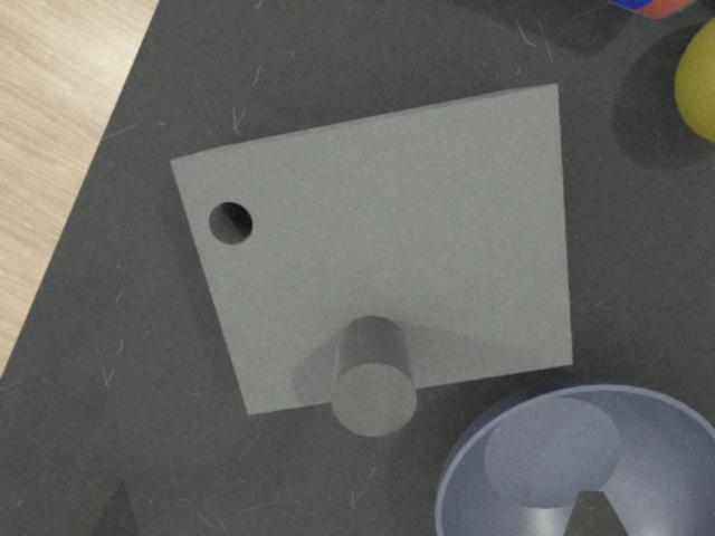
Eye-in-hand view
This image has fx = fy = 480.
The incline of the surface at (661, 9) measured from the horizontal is 80 deg.
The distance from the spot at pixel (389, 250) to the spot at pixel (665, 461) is 233 mm.
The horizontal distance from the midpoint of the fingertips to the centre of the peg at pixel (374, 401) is 17 mm.
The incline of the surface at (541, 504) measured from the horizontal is 2 deg.
